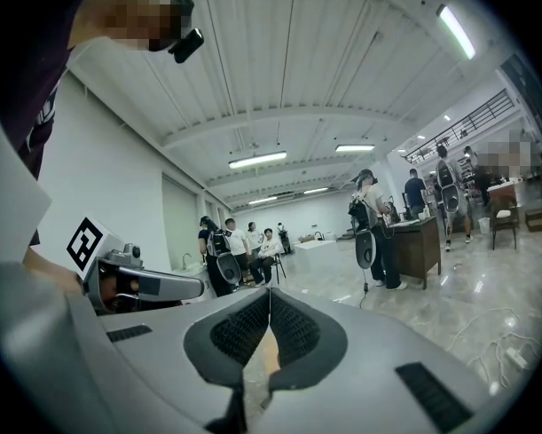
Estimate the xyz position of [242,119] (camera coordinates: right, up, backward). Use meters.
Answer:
(-0.447, 1.549, -1.841)

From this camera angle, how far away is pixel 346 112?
1.959 metres

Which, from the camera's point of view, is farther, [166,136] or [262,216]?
[262,216]

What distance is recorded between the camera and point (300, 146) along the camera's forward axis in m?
3.165

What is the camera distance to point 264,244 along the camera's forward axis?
3.303 meters

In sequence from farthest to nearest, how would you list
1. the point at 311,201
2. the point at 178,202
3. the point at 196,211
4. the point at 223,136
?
the point at 311,201
the point at 196,211
the point at 178,202
the point at 223,136

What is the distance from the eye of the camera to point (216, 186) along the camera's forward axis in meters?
3.839

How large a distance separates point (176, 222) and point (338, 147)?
13.297ft

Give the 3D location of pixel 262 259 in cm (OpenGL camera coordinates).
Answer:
(-20.0, -96.0, -292.0)

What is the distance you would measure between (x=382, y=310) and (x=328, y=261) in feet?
6.586

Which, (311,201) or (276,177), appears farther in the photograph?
(311,201)

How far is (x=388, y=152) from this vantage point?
343.0 centimetres

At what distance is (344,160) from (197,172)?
14.854 ft

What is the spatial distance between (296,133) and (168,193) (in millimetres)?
2991

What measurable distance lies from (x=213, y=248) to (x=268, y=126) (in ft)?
7.844

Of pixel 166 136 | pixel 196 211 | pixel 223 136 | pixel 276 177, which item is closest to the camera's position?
pixel 166 136

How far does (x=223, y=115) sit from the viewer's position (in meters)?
1.827

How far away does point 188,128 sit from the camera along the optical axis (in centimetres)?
179.1

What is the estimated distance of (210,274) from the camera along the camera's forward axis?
6.152 feet

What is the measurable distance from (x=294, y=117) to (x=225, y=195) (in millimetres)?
3616

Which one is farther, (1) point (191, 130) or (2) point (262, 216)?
(2) point (262, 216)

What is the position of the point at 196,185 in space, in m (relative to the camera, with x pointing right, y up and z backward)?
(-2.041, 0.863, -3.362)

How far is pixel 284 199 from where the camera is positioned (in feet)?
16.780
